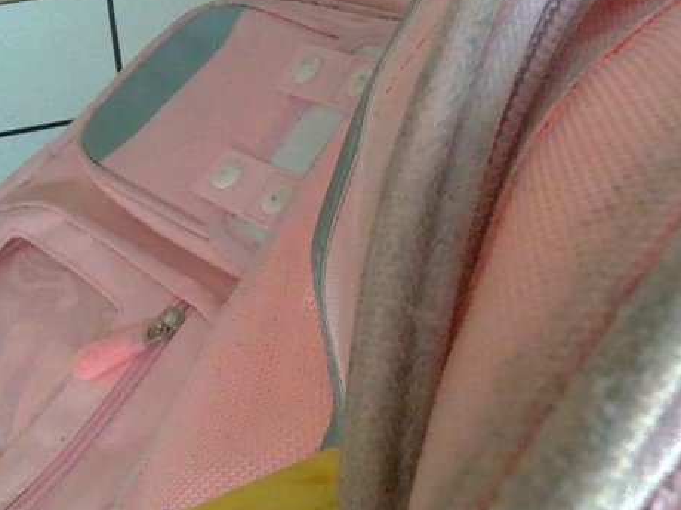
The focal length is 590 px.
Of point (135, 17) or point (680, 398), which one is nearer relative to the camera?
point (680, 398)

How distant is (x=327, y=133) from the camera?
0.903 feet

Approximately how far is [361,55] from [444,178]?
24.9 cm

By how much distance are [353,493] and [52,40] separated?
0.397m

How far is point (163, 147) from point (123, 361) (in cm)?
10.3

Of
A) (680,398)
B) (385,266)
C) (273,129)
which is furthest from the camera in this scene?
(273,129)

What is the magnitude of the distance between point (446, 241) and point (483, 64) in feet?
0.070

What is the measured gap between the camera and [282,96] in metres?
0.292

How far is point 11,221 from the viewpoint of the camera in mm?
266

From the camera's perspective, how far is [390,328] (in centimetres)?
6.6

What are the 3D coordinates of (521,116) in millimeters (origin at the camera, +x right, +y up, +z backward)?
(22, 17, -70)

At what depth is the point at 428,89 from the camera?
68mm

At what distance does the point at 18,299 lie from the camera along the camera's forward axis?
0.850 feet

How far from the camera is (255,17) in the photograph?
1.037 feet

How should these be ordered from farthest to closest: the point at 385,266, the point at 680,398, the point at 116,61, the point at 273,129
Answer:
the point at 116,61, the point at 273,129, the point at 385,266, the point at 680,398

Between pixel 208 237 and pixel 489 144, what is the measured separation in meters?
0.205

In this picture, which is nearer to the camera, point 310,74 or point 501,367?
point 501,367

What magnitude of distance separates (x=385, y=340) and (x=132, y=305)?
208 millimetres

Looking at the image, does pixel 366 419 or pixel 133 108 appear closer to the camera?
pixel 366 419

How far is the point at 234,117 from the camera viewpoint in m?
0.289

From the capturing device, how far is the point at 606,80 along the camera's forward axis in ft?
0.212

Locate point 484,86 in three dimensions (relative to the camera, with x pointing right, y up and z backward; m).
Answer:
(0.017, 0.020, -0.068)

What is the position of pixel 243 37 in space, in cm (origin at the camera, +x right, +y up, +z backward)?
(-5.0, 11.4, -31.1)
